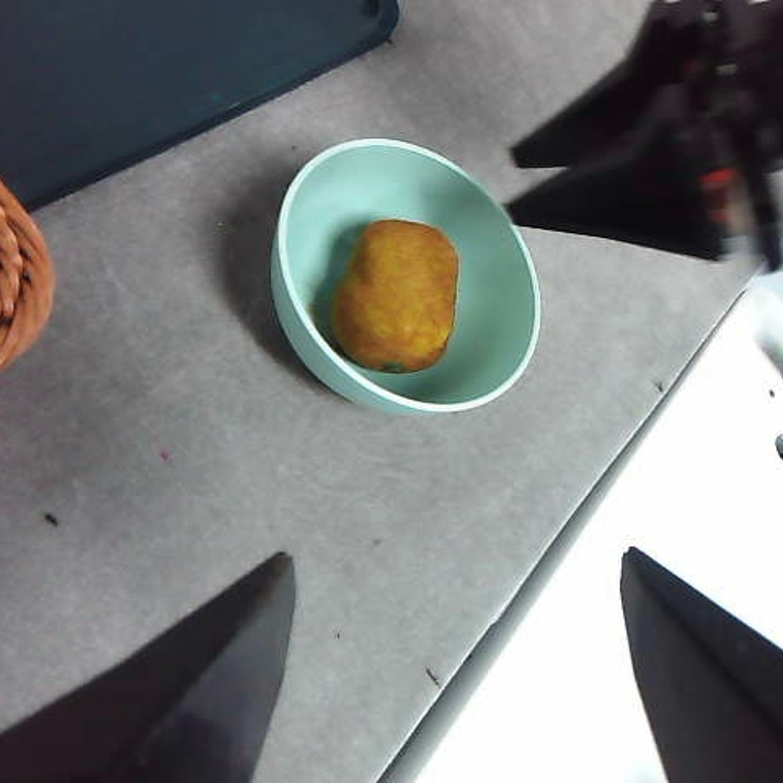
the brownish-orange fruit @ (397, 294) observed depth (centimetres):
31
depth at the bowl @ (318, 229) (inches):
13
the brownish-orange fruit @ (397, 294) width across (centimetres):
5
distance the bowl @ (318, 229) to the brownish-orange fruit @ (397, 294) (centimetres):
5
